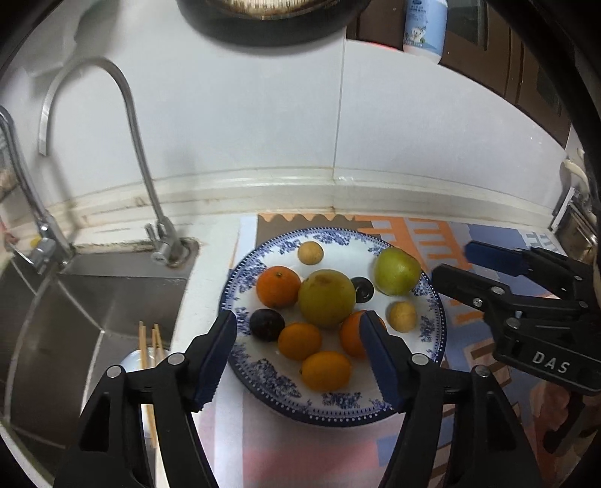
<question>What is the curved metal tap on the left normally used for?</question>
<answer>Running water into the sink</answer>
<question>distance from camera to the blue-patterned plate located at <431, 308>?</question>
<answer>202 millimeters</answer>
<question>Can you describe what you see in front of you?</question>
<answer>A kitchen counter beside a metal sink, with a blue-and-white plate of assorted round fruit on a colourful mat and black gripper fingers reaching in.</answer>
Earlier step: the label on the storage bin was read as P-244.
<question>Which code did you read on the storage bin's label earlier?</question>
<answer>P-244</answer>
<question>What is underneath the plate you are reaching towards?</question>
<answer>A multicoloured patterned mat is under the plate.</answer>
